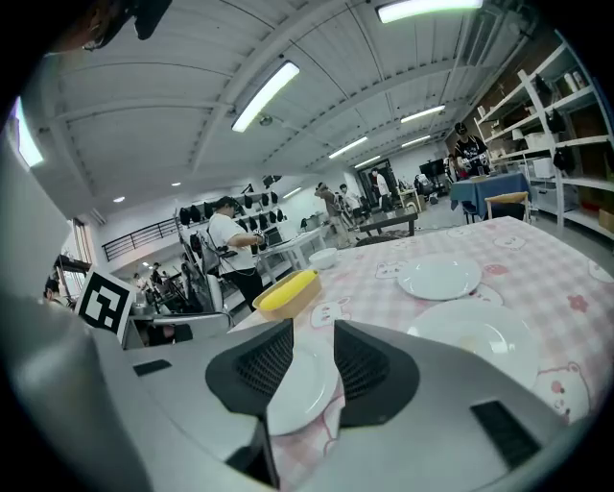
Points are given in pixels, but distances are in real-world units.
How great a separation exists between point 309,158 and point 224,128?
9.880 ft

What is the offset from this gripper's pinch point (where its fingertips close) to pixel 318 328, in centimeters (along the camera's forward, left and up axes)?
(12.5, -1.8, -8.6)

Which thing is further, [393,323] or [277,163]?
[277,163]

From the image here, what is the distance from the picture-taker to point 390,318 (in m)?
0.188

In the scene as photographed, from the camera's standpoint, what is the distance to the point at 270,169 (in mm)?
3695

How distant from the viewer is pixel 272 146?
2.952 meters

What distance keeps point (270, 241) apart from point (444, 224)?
3335mm

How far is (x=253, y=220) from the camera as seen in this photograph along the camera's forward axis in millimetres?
2573

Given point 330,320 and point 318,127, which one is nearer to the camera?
point 330,320

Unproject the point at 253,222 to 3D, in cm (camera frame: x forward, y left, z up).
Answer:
(256.8, 108.1, 46.9)

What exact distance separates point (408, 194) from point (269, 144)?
4.471 meters

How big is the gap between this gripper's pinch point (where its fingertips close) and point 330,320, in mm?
158

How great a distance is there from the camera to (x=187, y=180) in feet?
7.137

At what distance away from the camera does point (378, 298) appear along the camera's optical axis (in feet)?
0.798

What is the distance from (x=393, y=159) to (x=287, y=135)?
462.7cm

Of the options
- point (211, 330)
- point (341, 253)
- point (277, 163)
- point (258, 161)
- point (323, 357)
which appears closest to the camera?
point (211, 330)

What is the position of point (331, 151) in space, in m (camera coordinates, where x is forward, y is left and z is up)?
(4.277, -0.648, 3.195)

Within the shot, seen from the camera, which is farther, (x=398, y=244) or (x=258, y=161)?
(x=258, y=161)

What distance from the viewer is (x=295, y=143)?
9.558 feet

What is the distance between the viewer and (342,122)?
2.809m

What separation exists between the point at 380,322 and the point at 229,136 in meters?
3.218

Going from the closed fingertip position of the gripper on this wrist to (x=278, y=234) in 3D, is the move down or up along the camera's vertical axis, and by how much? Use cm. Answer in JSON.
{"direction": "up", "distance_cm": 21.8}

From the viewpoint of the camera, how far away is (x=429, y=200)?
4.325 meters

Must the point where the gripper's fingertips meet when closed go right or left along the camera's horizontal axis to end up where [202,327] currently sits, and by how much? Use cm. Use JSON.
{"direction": "left", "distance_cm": 12.4}

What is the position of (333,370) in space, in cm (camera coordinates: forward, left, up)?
(14.4, -2.6, -14.9)

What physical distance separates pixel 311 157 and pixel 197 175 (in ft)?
11.035

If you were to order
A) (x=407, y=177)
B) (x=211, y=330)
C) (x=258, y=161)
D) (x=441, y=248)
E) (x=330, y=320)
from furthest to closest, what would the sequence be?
(x=407, y=177) → (x=258, y=161) → (x=441, y=248) → (x=330, y=320) → (x=211, y=330)
